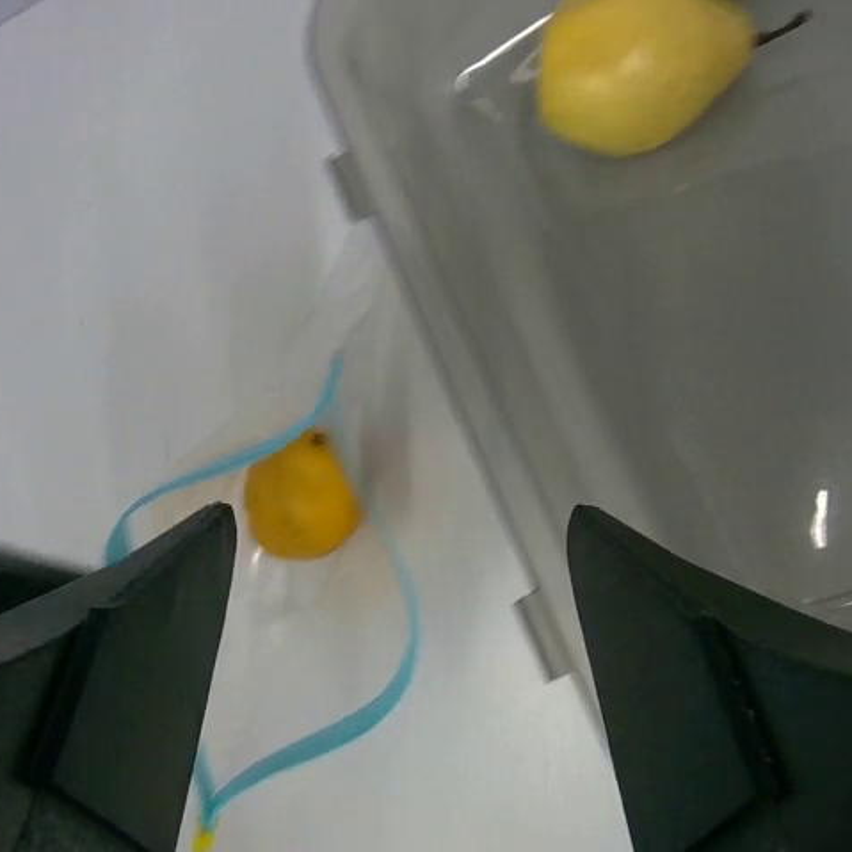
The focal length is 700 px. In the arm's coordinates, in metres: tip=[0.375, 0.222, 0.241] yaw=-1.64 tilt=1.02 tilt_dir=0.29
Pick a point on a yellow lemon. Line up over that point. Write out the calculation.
Yellow lemon: at (641, 70)
Where the gripper would land: (630, 490)
Offset right in the picture ≈ 0.024 m
Offset up in the picture ≈ 0.171 m
Picture right, in the arm's axes = (cos(yaw), sin(yaw)) = (cos(-1.64), sin(-1.64)) = (-0.069, -0.998)
Picture up, in the arm's axes = (-sin(yaw), cos(yaw)) = (0.998, -0.069)
Move = offset right × picture right + offset up × picture up = 0.024 × (-0.069, -0.998) + 0.171 × (0.998, -0.069) = (0.169, -0.036) m
Target = tip + move = (0.375, 0.222) + (0.169, -0.036) = (0.544, 0.186) m
Distance to move = √(0.169² + (-0.036)²) = 0.173 m
Lined up already (within 0.02 m)? 0.173 ≥ 0.02, so no
